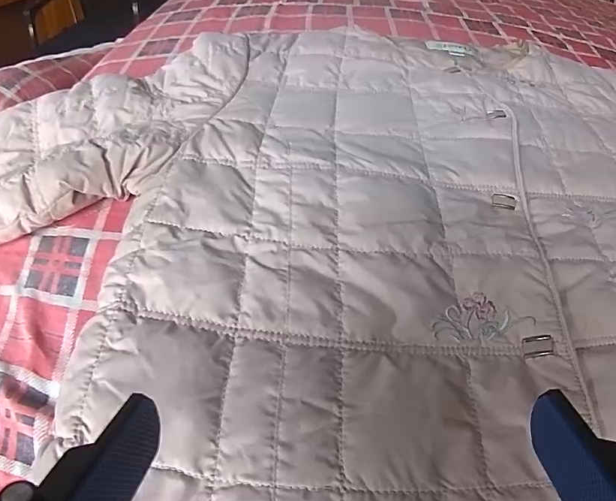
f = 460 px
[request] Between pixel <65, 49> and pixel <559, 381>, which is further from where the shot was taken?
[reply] Pixel <65, 49>.
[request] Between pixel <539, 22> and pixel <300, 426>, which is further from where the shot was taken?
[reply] Pixel <539, 22>.
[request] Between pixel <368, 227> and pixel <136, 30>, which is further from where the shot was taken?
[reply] Pixel <136, 30>.
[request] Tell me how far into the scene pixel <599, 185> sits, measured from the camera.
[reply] 265 mm.
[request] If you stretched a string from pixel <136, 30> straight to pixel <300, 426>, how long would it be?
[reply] 537 mm.
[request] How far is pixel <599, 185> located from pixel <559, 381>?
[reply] 164 mm.
